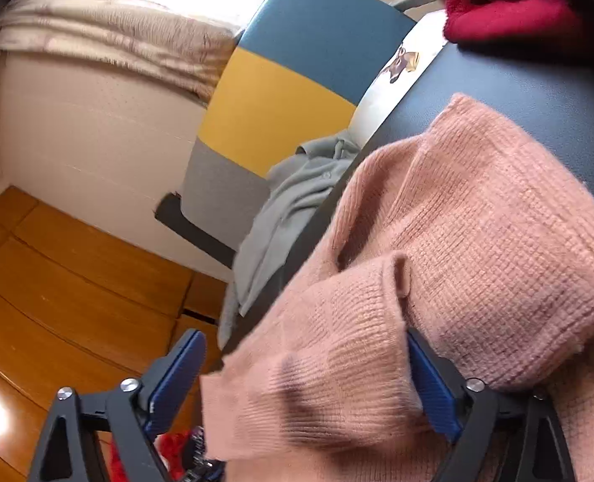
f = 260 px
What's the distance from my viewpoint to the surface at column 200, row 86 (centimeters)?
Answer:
roughly 84.3 cm
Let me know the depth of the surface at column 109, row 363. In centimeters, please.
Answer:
roughly 89.1 cm
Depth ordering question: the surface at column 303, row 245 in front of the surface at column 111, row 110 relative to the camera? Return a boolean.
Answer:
true
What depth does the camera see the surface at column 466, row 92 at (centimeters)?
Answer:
roughly 15.5 cm
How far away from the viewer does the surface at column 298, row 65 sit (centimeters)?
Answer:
roughly 65.2 cm
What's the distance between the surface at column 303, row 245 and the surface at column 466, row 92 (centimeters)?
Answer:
roughly 28.1 cm
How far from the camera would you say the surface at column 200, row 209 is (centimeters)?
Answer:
roughly 103.8 cm
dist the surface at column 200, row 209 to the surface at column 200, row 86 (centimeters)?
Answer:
roughly 52.1 cm
